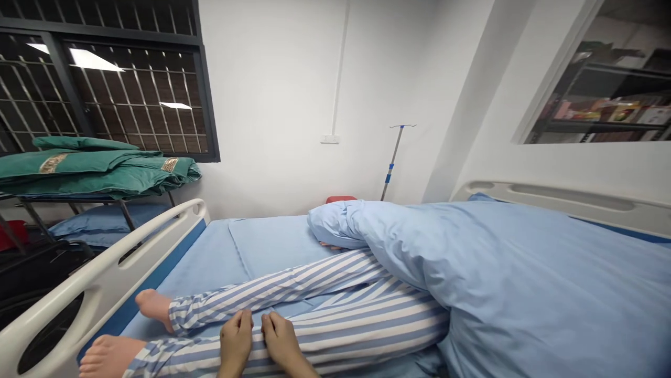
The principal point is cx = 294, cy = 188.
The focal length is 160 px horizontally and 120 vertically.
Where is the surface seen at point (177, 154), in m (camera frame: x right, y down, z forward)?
(-1.093, -0.422, 1.521)

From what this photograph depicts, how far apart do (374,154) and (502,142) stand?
34.05 inches

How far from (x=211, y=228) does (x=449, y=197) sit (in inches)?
81.69

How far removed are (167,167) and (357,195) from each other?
1.85m

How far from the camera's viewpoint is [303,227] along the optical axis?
1.01 m

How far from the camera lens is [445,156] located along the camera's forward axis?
132.0cm

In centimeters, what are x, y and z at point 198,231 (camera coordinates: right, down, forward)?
(-54.9, 32.7, 93.6)

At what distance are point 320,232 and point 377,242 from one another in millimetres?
322

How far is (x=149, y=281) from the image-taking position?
1.827 feet

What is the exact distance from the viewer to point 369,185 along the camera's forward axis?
5.710 feet

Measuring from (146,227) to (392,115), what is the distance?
174.0cm

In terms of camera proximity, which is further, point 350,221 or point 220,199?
point 220,199

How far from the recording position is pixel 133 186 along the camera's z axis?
0.86 m

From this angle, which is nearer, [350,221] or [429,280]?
[429,280]

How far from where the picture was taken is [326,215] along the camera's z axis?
0.79m

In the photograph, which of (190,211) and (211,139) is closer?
(190,211)

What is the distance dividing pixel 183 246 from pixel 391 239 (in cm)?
88.5

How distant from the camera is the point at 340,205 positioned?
2.704 ft

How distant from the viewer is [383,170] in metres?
1.56

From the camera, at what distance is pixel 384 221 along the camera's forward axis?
1.845 feet

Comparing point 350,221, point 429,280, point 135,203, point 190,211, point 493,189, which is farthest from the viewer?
point 135,203

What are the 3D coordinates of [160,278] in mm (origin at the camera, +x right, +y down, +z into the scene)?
(-503, 448, 613)

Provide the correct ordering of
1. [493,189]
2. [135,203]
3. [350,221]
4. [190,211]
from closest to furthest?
[350,221] < [190,211] < [493,189] < [135,203]
